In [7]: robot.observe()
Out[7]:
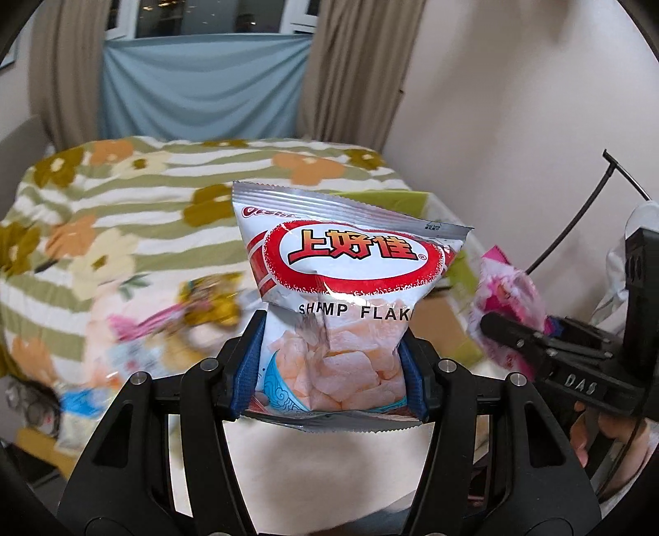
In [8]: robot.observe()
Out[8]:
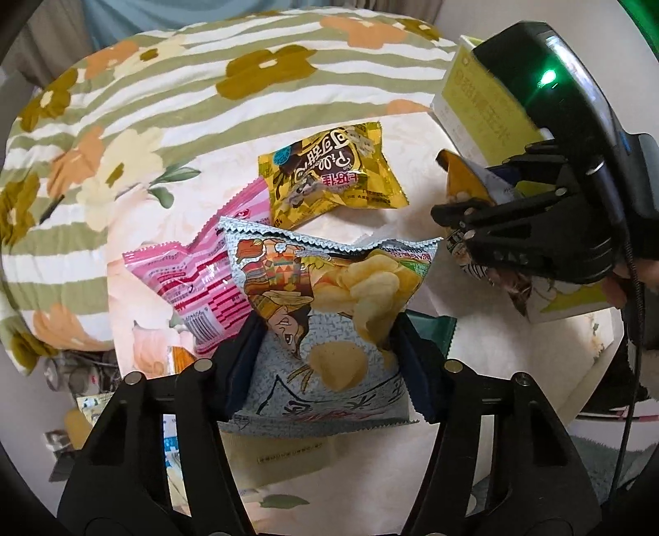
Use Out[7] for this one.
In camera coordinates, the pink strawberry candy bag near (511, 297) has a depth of 0.150 m.
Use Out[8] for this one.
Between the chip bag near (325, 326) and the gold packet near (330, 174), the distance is 0.115 m.
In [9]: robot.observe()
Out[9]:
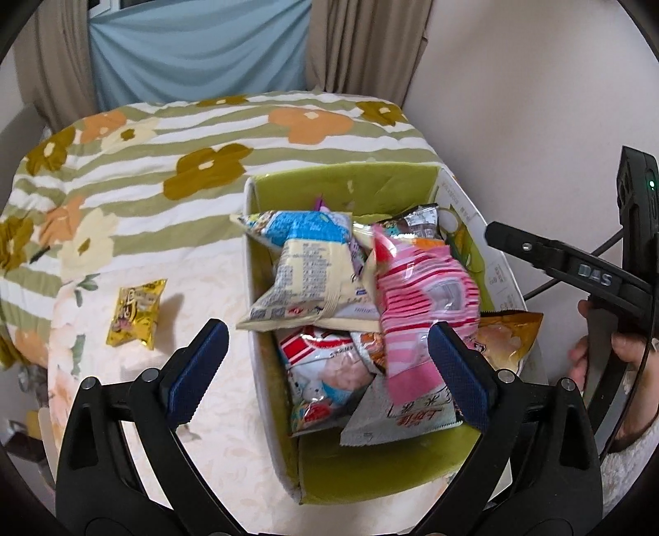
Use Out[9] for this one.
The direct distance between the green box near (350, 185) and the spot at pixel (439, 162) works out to 0.667 m.
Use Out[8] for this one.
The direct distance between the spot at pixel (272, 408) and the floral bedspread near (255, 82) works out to 0.626 m.
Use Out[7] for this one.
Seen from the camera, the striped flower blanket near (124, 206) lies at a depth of 0.647 m.
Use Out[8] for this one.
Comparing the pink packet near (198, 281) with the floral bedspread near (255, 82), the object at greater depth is the floral bedspread.
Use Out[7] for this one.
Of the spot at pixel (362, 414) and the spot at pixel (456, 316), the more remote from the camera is the spot at pixel (456, 316).
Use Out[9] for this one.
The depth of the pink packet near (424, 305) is 0.163 m.
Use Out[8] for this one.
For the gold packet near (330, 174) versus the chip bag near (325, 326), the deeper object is the gold packet.
